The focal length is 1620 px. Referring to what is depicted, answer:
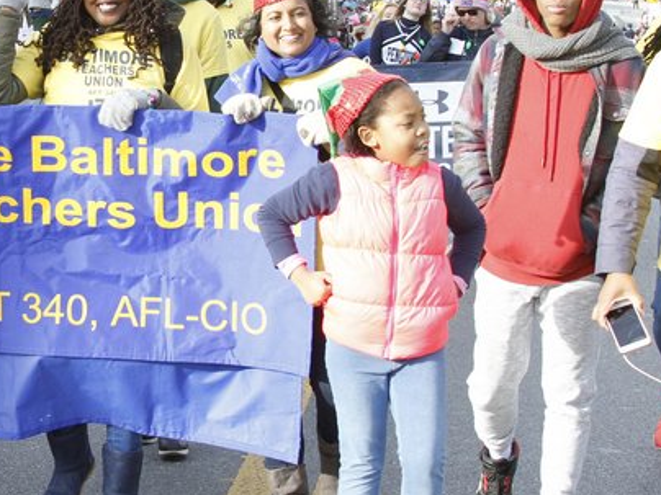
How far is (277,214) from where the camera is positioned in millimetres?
4534

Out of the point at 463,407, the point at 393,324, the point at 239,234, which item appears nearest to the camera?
the point at 393,324

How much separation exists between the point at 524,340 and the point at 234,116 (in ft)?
3.70

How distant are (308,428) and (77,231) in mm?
1842

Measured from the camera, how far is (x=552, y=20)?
4.99 m

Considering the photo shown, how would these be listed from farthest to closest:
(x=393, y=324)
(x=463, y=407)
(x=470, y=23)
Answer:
(x=470, y=23), (x=463, y=407), (x=393, y=324)

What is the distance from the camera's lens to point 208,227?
205 inches

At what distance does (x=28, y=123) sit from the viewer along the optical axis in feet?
17.2

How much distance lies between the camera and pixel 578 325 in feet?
16.5

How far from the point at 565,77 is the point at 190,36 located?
1.66m

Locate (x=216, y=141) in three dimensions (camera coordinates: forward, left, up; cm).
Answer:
(516, 36, 34)

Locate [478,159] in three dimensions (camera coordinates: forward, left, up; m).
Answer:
(5.15, -0.46, 0.28)

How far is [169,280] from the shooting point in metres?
5.23

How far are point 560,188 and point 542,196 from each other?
6 cm

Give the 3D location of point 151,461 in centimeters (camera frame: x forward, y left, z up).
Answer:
(627, 69, -83)

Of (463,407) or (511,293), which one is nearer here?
(511,293)

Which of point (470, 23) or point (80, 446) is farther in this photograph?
point (470, 23)

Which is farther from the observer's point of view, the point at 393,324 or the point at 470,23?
the point at 470,23

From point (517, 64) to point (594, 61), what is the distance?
0.80 feet

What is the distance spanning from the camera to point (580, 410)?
502cm

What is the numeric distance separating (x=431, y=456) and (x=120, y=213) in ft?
4.63

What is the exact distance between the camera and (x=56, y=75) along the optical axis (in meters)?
5.52

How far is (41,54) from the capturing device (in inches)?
218
